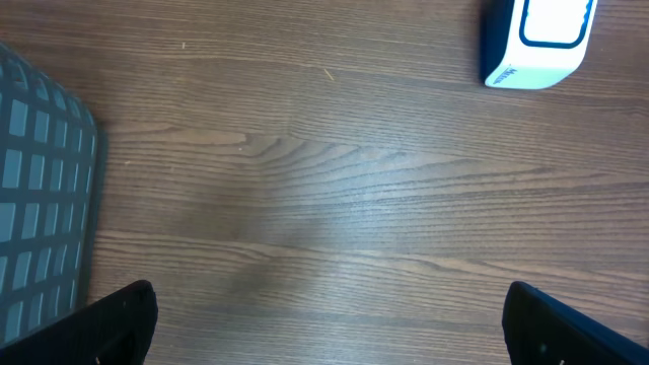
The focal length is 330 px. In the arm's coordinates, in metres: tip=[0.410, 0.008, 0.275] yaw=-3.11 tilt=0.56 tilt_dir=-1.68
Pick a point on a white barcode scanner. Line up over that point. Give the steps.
White barcode scanner: at (534, 34)
Going straight down, the gripper lands at: (303, 237)
Error right in the picture ≈ 0.239 m
Error up in the picture ≈ 0.219 m
Picture right, in the arm's axes = (cos(yaw), sin(yaw)) = (cos(-3.11), sin(-3.11)) = (-1.000, -0.032)
Picture up, in the arm's axes = (-sin(yaw), cos(yaw)) = (0.032, -1.000)
Move = error right × picture right + error up × picture up = 0.239 × (-1.000, -0.032) + 0.219 × (0.032, -1.000) = (-0.232, -0.227) m
Target = tip + move = (0.410, 0.008) + (-0.232, -0.227) = (0.178, -0.219) m
Length of the move = √((-0.232)² + (-0.227)²) = 0.325 m
Lined up before the move (within 0.02 m)? 0.325 ≥ 0.02, so no
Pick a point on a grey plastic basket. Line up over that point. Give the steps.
Grey plastic basket: at (53, 140)
Going straight down, the gripper lands at: (303, 237)
Error right in the picture ≈ -0.213 m
Error up in the picture ≈ 0.085 m
Picture right, in the arm's axes = (cos(yaw), sin(yaw)) = (cos(-3.11), sin(-3.11)) = (-1.000, -0.032)
Picture up, in the arm's axes = (-sin(yaw), cos(yaw)) = (0.032, -1.000)
Move = error right × picture right + error up × picture up = -0.213 × (-1.000, -0.032) + 0.085 × (0.032, -1.000) = (0.216, -0.078) m
Target = tip + move = (0.410, 0.008) + (0.216, -0.078) = (0.626, -0.070) m
Length of the move = √(0.216² + (-0.078)²) = 0.230 m
Lined up before the move (within 0.02 m)? 0.230 ≥ 0.02, so no
